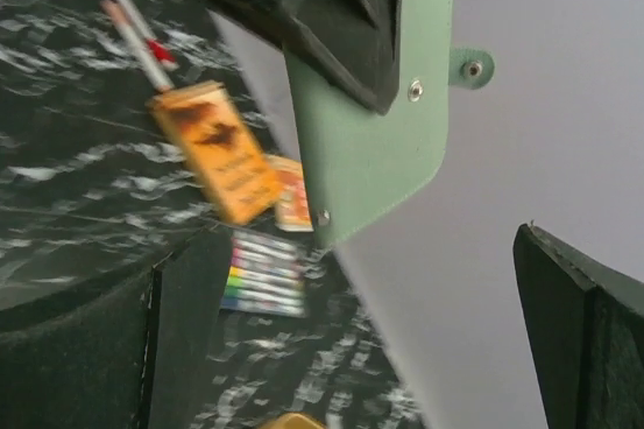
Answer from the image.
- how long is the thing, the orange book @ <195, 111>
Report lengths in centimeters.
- Roughly 18.0 cm
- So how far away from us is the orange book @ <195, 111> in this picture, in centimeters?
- Roughly 62.2 cm
